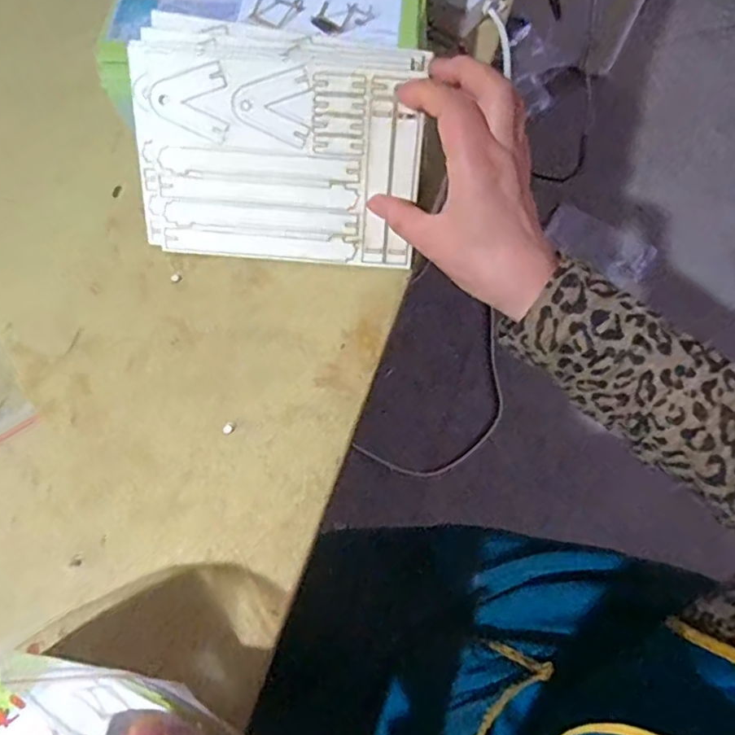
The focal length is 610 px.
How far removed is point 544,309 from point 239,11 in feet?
0.963

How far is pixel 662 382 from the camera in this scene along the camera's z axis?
1.208 feet

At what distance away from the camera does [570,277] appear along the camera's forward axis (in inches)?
14.61

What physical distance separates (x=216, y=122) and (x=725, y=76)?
158.8 cm

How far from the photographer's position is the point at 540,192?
1316mm

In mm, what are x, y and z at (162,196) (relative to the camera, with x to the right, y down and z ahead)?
(-143, -119, 427)

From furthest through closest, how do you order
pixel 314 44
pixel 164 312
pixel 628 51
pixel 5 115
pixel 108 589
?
pixel 628 51 → pixel 5 115 → pixel 164 312 → pixel 314 44 → pixel 108 589

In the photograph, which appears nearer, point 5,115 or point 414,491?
point 5,115

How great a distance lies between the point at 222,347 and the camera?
0.415 metres

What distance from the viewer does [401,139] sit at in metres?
0.402

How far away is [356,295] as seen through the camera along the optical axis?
43.0cm

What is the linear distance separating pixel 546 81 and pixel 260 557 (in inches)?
54.07

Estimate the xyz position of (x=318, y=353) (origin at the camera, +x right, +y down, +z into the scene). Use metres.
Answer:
(-0.033, -0.009, 0.414)

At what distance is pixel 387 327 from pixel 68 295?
0.732 ft

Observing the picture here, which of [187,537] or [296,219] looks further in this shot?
[296,219]

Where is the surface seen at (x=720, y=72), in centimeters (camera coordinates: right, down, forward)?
(87.8, -73.4, 151.2)

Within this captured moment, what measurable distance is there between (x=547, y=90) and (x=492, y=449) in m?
0.850

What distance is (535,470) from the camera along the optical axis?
3.654 feet

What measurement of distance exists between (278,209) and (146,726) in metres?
0.314

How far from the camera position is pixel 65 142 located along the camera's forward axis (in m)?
0.479

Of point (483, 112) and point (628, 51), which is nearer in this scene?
point (483, 112)

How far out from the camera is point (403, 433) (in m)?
1.136

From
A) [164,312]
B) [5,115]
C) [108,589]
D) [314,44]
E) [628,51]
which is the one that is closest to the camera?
[108,589]
